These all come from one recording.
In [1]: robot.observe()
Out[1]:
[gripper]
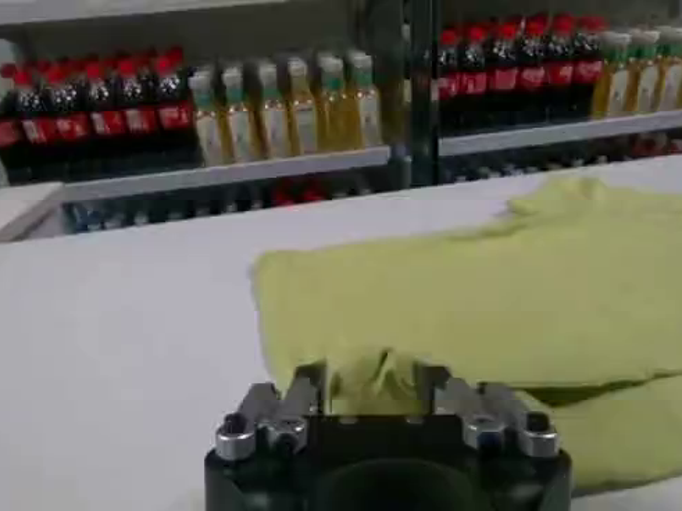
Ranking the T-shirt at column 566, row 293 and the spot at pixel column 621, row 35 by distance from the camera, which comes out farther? spot at pixel column 621, row 35
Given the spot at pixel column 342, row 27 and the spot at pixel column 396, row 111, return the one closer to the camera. spot at pixel column 396, row 111
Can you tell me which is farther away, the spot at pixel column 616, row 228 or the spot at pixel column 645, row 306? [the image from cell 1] spot at pixel column 616, row 228
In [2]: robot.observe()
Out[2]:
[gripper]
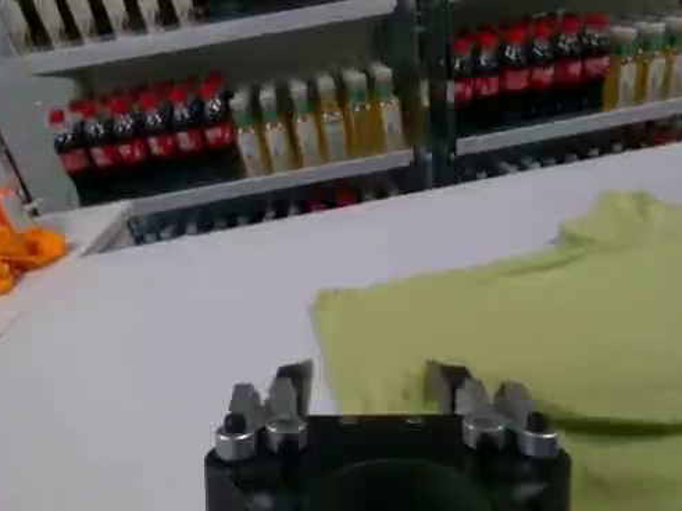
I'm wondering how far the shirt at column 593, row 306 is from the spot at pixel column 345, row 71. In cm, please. 98.0
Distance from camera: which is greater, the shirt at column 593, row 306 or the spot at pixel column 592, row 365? shirt at column 593, row 306
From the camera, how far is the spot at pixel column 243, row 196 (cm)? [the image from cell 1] 125.9
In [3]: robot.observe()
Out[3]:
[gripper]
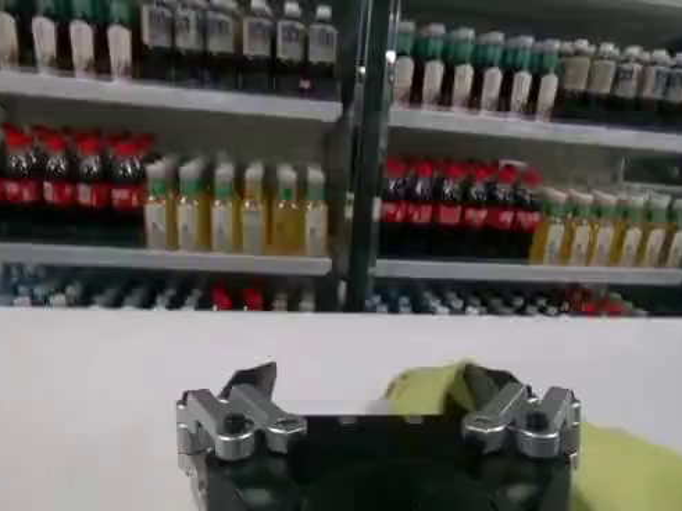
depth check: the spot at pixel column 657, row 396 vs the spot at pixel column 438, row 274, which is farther spot at pixel column 438, row 274
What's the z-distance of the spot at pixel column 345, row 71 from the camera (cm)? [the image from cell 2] 119.2
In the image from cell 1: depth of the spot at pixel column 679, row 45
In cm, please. 108.1
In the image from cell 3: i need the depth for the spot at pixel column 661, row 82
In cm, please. 115.0
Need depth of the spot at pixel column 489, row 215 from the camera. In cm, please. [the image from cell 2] 58.4
